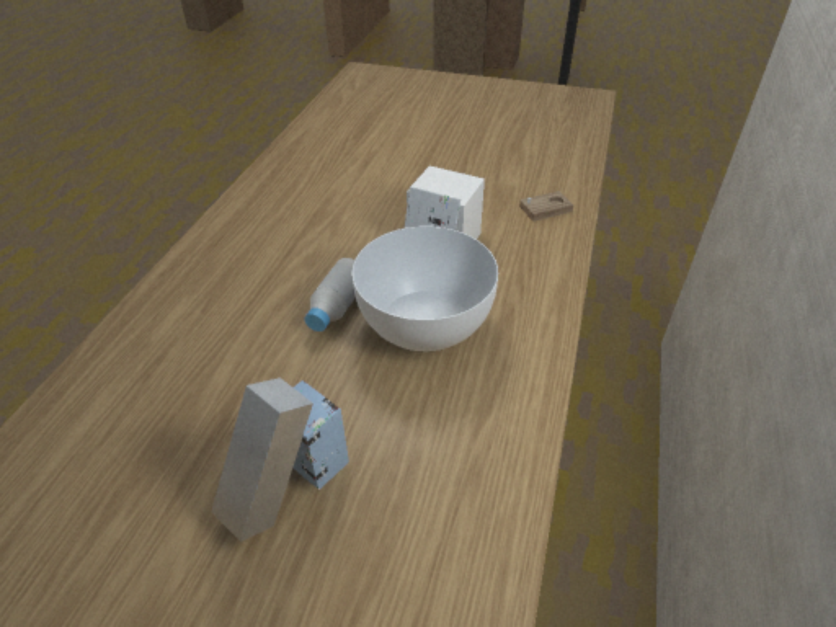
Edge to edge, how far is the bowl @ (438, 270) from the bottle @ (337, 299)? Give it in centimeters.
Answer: 1.8
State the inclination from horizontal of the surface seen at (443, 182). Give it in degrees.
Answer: 0
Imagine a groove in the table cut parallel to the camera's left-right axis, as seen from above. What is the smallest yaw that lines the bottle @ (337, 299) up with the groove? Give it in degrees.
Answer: 69
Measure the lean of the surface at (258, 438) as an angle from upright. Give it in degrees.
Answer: 31
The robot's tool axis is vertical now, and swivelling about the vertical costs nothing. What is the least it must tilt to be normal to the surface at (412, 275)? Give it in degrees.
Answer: 55
